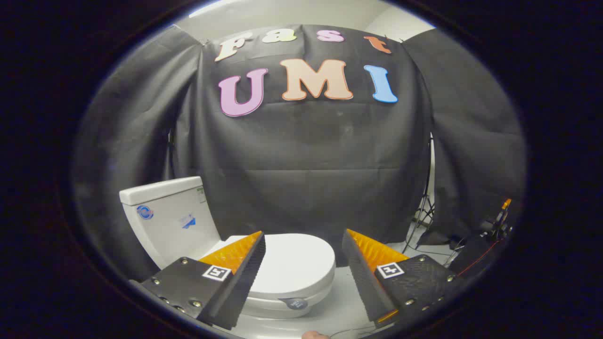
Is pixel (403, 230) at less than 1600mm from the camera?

yes

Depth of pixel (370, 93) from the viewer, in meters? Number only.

0.697

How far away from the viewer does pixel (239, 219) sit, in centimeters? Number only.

79.6

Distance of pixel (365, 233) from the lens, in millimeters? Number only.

761

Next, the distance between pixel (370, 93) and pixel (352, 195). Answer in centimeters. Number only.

65.1

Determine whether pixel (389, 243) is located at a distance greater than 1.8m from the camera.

no

